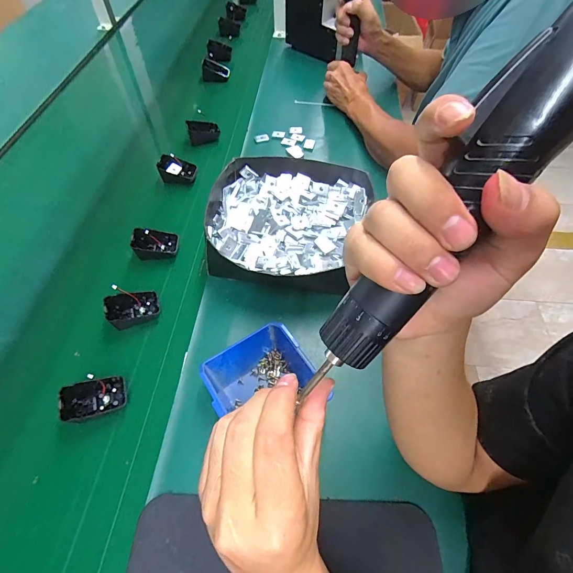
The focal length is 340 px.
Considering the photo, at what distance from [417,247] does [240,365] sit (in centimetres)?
32.6

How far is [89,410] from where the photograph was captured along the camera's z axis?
406 millimetres

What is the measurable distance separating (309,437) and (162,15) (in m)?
1.557

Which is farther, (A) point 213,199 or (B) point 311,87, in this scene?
(B) point 311,87

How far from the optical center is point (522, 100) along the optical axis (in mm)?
139

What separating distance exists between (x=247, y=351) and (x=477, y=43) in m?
0.553

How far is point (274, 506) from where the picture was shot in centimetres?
15.8

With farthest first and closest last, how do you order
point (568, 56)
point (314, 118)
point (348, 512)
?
point (314, 118)
point (348, 512)
point (568, 56)

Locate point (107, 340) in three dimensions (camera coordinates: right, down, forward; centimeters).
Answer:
(-26.3, 7.9, 49.3)

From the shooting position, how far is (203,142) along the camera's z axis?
28.10 inches

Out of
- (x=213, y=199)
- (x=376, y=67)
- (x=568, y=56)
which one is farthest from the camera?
(x=376, y=67)

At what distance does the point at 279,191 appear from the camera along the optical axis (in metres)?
0.553

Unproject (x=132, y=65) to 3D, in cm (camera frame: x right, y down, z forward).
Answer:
(-54.5, -78.3, 119.1)

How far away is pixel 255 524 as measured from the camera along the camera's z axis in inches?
6.27

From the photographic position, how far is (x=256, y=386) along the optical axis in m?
0.427

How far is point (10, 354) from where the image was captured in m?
0.461

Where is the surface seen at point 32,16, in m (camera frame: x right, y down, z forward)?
(-0.861, -0.914, 1.137)

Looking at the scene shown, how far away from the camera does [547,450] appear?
243 mm

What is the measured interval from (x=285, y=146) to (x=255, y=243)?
12.75 inches

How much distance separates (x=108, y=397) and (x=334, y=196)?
0.436 meters

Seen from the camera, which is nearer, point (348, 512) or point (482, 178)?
point (482, 178)

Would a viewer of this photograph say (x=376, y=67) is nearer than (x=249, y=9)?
Yes

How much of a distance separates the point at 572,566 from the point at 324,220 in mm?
427
